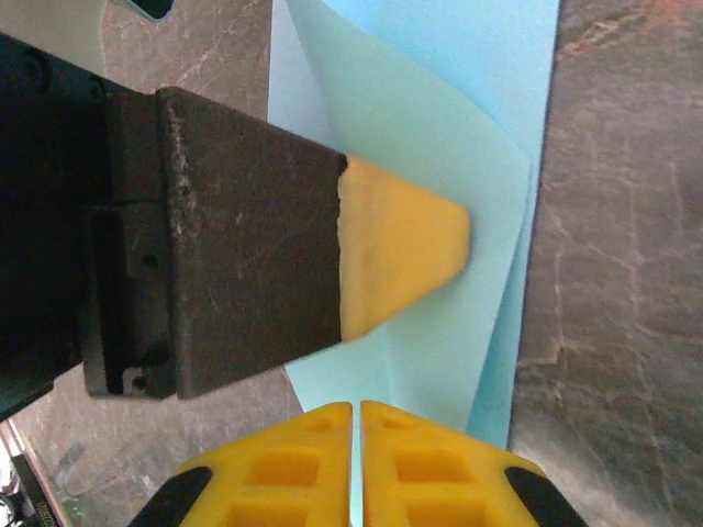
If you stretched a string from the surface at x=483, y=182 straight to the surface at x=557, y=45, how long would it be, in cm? 3.3
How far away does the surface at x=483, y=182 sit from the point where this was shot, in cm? 10.4
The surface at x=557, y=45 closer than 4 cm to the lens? no
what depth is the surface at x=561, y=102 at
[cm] 9.2
